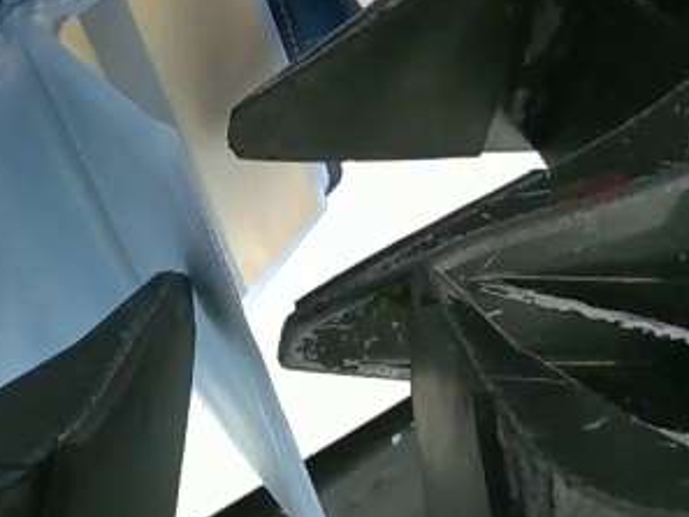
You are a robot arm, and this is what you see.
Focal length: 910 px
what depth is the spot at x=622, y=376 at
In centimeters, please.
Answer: 17.1 centimeters.
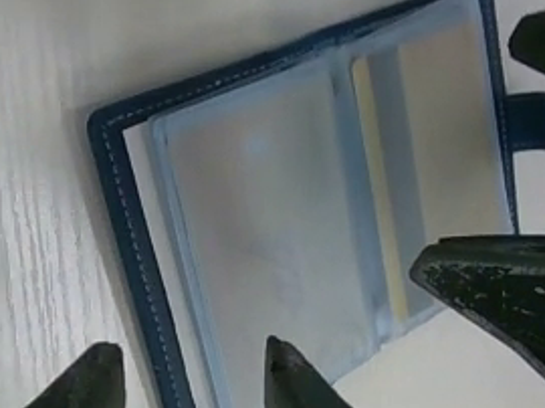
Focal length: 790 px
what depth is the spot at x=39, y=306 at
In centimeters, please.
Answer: 18.7 centimeters.
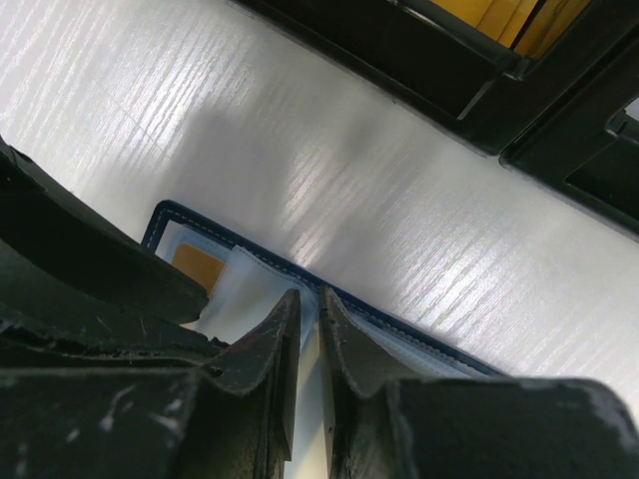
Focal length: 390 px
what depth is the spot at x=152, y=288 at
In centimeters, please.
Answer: 13.0 centimeters.
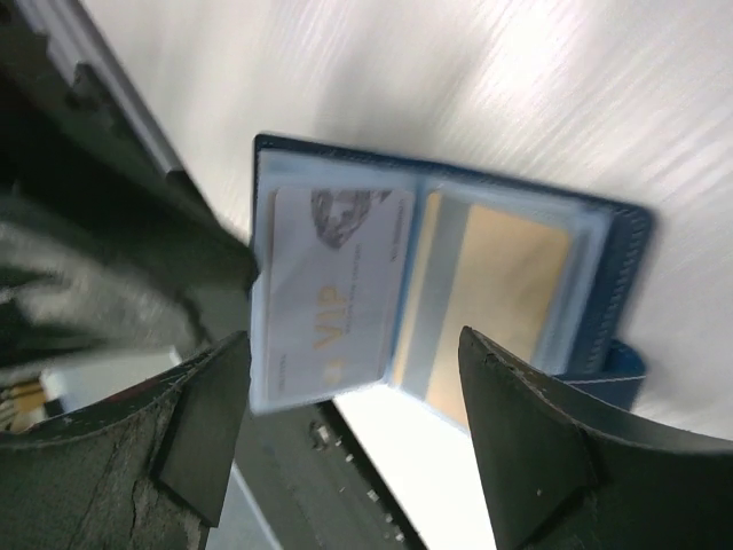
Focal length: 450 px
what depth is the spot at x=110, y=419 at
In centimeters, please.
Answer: 7.6 centimeters.
